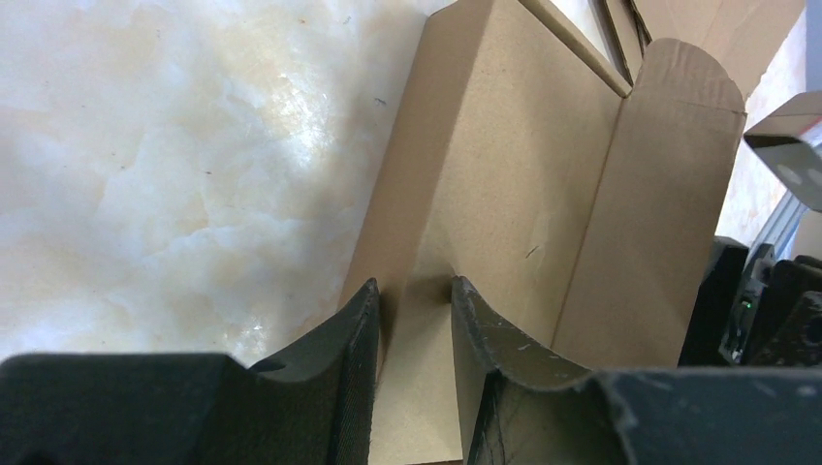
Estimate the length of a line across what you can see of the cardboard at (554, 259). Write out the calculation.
Actual size ≈ 14.8 cm
Opposite edges: (370, 205), (692, 300)
Apparent size = √((692 - 370)² + (300 - 205)²) = 336 px
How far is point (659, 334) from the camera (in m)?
0.187
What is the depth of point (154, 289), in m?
0.141
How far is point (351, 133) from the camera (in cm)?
17.3
